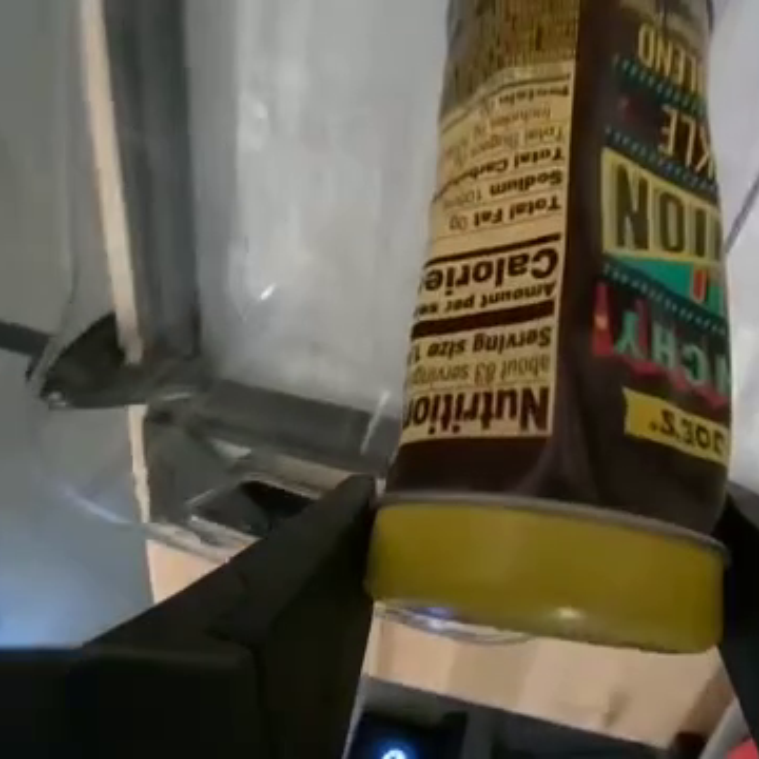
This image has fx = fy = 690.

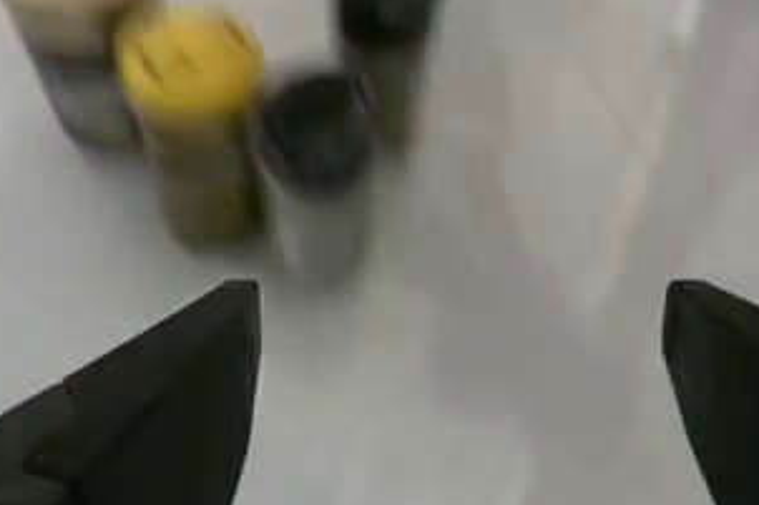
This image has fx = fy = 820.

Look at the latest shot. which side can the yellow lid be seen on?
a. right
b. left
b
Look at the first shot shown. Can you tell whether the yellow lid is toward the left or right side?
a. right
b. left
a
